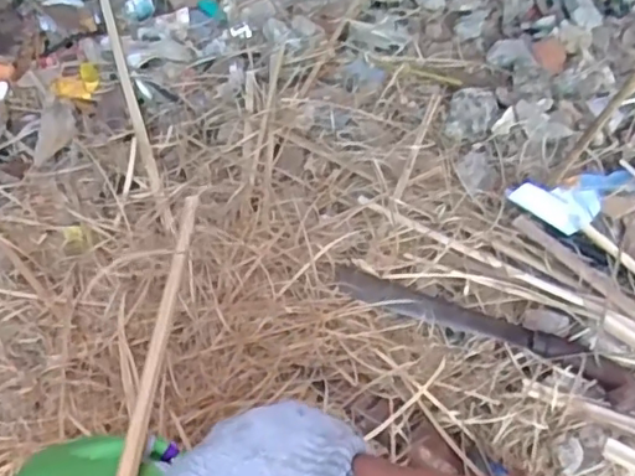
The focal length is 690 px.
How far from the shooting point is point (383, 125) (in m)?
1.211

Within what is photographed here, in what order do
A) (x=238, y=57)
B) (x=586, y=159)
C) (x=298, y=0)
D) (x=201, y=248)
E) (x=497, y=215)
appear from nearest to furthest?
(x=201, y=248) < (x=497, y=215) < (x=586, y=159) < (x=238, y=57) < (x=298, y=0)

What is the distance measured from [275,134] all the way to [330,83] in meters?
0.177

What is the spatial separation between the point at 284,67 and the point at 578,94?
53.7cm

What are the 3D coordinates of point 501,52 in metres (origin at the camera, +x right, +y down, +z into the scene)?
(0.361, -0.364, 1.362)

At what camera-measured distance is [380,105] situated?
49.28 inches

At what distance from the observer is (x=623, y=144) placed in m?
1.214

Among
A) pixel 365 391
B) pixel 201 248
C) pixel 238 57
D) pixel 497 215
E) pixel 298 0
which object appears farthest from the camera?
pixel 298 0

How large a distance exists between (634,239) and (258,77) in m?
0.690

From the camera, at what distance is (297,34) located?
4.376 ft

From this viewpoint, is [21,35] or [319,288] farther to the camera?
[21,35]

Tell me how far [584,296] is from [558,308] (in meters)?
0.043

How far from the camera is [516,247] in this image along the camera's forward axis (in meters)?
1.024

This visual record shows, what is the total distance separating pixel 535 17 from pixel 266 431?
1.315m

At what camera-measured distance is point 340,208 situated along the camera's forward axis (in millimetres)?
1089

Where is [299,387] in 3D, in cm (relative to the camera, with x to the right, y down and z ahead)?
(-2.2, 18.1, 84.0)

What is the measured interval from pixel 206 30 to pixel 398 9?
1.386ft

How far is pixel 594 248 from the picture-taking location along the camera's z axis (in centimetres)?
100.4

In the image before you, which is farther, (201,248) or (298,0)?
(298,0)

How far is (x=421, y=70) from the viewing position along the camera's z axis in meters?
1.350

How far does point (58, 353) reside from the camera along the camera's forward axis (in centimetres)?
88.5

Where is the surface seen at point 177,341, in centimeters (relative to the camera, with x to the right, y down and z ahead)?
(-17.8, 13.2, 88.5)

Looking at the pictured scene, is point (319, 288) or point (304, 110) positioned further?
point (304, 110)
